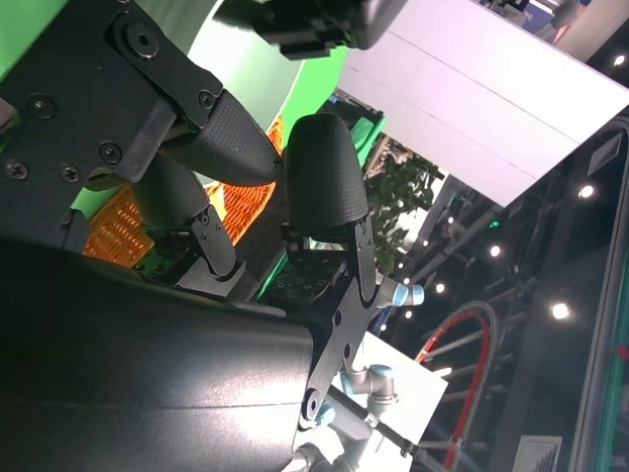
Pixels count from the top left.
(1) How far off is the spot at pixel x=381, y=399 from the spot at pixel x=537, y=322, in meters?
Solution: 2.805 meters
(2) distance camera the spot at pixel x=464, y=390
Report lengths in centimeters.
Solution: 450.6 centimeters
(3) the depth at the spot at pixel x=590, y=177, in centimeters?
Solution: 434.4 centimeters
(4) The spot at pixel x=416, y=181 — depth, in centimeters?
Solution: 453.3 centimeters
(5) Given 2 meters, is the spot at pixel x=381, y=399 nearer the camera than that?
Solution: yes
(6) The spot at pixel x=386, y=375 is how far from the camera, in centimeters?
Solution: 175.8 centimeters
